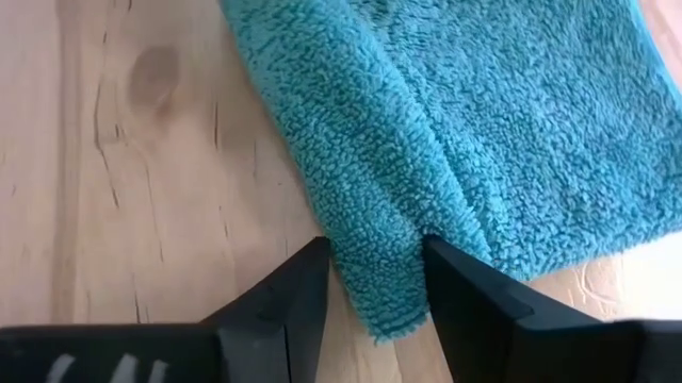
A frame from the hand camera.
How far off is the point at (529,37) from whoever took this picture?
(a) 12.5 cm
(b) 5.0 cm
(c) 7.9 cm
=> a
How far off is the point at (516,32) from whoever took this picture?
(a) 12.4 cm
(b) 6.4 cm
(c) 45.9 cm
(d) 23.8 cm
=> a
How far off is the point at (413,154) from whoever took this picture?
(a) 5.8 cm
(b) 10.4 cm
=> b
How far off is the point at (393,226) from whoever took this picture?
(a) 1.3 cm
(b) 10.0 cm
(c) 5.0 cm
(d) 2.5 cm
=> b
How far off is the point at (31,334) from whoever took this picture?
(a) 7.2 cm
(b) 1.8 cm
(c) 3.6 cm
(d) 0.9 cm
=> c
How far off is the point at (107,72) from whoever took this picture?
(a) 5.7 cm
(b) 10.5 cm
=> b
